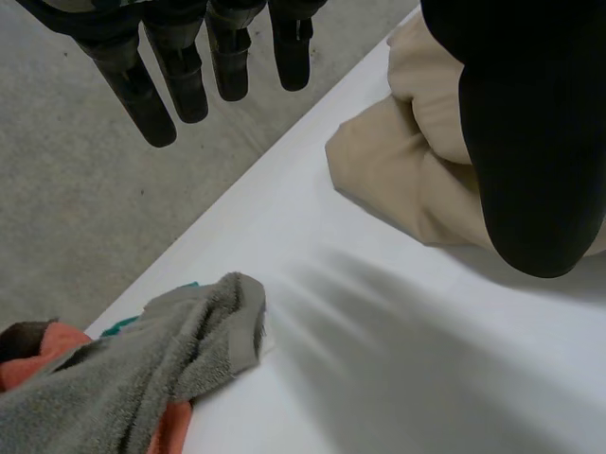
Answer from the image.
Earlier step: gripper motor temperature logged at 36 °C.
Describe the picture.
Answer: A black robotic hand reaches over a white surface holding a tan fabric item on one side and a pile of grey and orange-red cloth on the other, with a grey floor beyond.
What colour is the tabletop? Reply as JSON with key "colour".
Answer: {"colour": "white"}
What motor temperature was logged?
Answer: The logged gripper motor temperature was 36 °C.
Does the grey towel near column 142, row 369 lie beyond 18 centimeters of the camera? Write 1 for yes and 0 for no.
Answer: 1
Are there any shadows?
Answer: Yes, soft shadows fall across the white surface.
